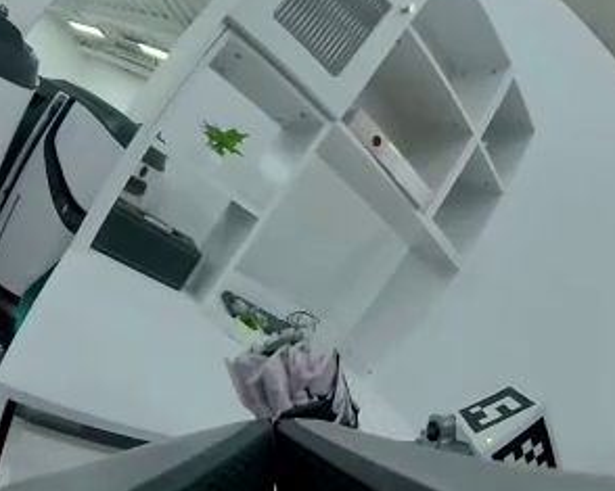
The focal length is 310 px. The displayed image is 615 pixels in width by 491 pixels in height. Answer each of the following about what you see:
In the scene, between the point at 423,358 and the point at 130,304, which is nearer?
the point at 130,304

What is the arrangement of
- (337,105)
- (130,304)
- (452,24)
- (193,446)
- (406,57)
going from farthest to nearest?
(452,24) → (406,57) → (337,105) → (130,304) → (193,446)

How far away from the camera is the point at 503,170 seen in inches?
42.51

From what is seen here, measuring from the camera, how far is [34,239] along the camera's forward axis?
2.954 ft

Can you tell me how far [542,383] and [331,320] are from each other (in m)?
0.77

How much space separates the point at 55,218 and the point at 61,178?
148mm

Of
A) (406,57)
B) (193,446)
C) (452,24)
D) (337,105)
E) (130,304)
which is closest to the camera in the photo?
(193,446)

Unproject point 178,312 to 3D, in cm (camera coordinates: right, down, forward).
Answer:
(-24.0, 12.5, 54.8)

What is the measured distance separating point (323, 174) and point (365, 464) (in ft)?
3.41

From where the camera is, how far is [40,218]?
90.8cm

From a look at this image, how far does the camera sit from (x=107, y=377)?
0.28 metres

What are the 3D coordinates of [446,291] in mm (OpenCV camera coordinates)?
(484, 154, 1059)

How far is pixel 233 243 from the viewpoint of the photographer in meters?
0.66

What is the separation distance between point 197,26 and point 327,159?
4.966 feet

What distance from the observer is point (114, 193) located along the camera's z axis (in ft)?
1.61

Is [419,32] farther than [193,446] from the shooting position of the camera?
Yes

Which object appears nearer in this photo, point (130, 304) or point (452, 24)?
point (130, 304)

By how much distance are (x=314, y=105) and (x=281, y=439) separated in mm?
642

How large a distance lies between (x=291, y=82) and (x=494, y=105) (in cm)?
71.0

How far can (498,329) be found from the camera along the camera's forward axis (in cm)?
96.9

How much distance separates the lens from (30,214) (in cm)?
89.5

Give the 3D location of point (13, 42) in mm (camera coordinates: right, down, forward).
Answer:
(-693, -522, 506)

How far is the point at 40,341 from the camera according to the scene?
0.810 feet
